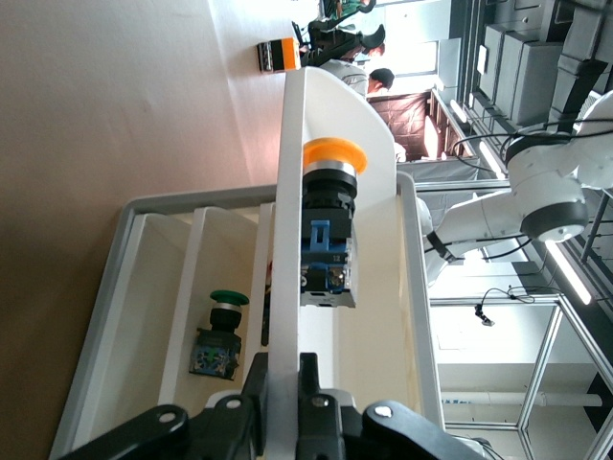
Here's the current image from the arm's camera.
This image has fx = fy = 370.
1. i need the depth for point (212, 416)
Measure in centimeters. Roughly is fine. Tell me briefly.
The camera sees point (212, 416) at a depth of 11 centimeters.
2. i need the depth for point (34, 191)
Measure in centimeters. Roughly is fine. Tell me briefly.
The camera sees point (34, 191) at a depth of 28 centimeters.
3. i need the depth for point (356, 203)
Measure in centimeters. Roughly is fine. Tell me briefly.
The camera sees point (356, 203) at a depth of 32 centimeters.
